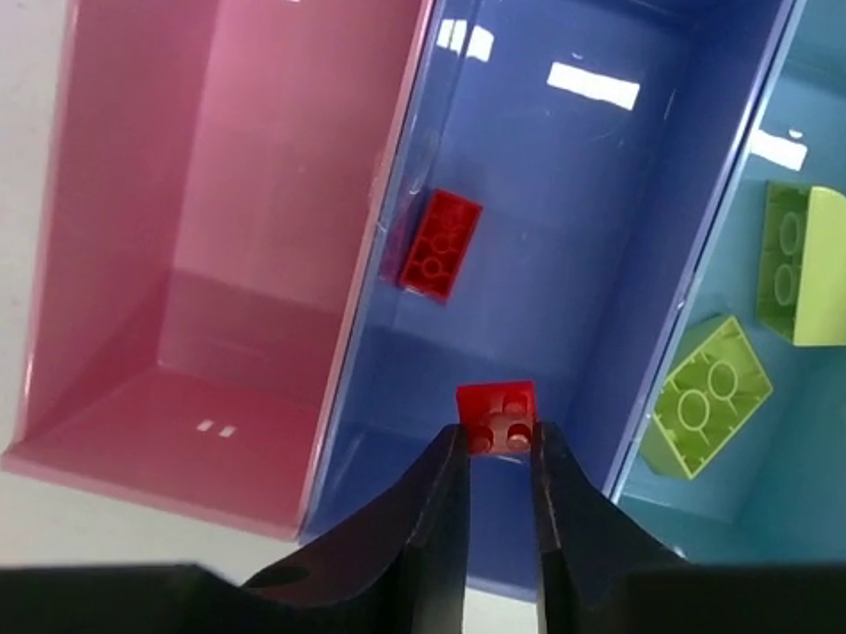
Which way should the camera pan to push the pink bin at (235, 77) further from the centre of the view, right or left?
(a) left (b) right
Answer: b
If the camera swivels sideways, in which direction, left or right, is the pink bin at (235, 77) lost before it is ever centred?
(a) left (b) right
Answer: b
